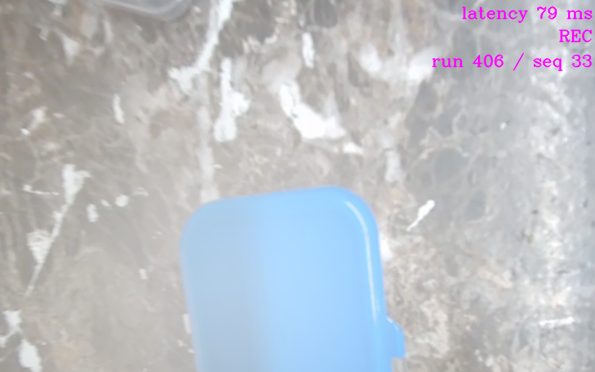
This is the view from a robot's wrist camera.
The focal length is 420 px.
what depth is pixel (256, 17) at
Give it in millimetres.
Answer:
116 millimeters
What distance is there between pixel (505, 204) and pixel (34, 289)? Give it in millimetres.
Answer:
141 millimeters
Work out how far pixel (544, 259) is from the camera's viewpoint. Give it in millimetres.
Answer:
104 millimeters
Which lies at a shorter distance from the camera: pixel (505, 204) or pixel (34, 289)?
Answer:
pixel (505, 204)
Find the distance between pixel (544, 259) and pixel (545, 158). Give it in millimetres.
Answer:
24 millimeters
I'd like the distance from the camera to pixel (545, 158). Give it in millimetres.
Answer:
104 millimeters
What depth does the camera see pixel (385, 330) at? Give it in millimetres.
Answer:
94 millimeters
